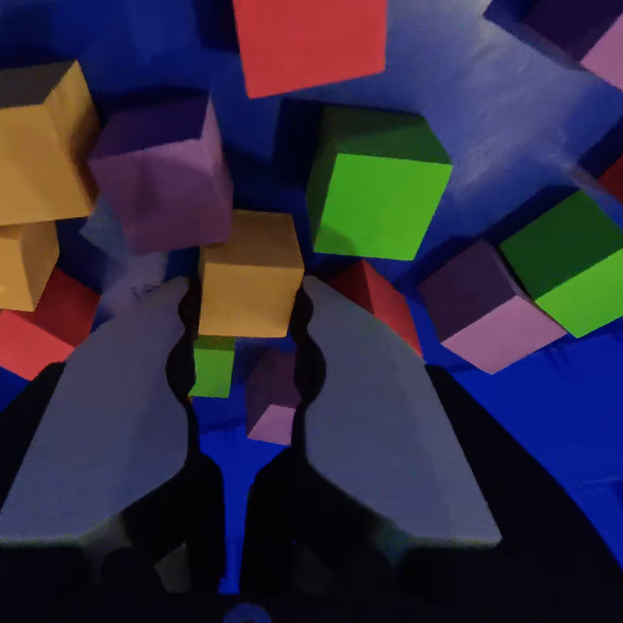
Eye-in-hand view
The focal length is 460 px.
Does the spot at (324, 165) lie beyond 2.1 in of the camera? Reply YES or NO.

YES

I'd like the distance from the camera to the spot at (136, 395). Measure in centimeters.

8.2

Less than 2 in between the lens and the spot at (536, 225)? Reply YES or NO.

NO

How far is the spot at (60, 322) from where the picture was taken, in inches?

5.1

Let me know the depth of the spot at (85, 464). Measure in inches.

2.7

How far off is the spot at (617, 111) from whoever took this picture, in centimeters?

12.4

